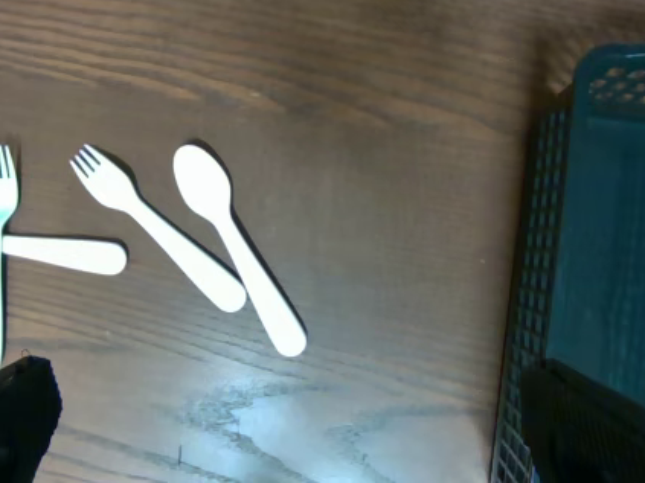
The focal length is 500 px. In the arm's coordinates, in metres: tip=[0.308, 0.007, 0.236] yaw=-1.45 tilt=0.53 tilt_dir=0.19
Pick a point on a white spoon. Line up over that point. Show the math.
White spoon: at (202, 177)
Where the gripper would land: (293, 285)
Gap right in the picture: about -0.065 m
Gap up in the picture: about 0.073 m
Picture right, in the arm's axes = (cos(yaw), sin(yaw)) = (cos(-1.45), sin(-1.45)) = (0.121, -0.993)
Picture up, in the arm's axes = (-sin(yaw), cos(yaw)) = (0.993, 0.121)
Move = gap right * picture right + gap up * picture up = -0.065 * (0.121, -0.993) + 0.073 * (0.993, 0.121) = (0.065, 0.073) m
Target = tip + move = (0.308, 0.007) + (0.065, 0.073) = (0.373, 0.080) m
Distance to move = sqrt(0.065^2 + 0.073^2) = 0.098 m
Lined up before moving (within 0.02 m)? 0.098 >= 0.02, so no
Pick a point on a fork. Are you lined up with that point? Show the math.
Fork: at (110, 185)
Where the gripper would land: (293, 285)
Gap right in the picture: about -0.130 m
Gap up in the picture: about 0.068 m
Picture right, in the arm's axes = (cos(yaw), sin(yaw)) = (cos(-1.45), sin(-1.45)) = (0.121, -0.993)
Picture up, in the arm's axes = (-sin(yaw), cos(yaw)) = (0.993, 0.121)
Move = gap right * picture right + gap up * picture up = -0.130 * (0.121, -0.993) + 0.068 * (0.993, 0.121) = (0.052, 0.137) m
Target = tip + move = (0.308, 0.007) + (0.052, 0.137) = (0.360, 0.144) m
Distance to move = sqrt(0.052^2 + 0.137^2) = 0.147 m
Lined up (within 0.02 m)? 0.147 >= 0.02, so no
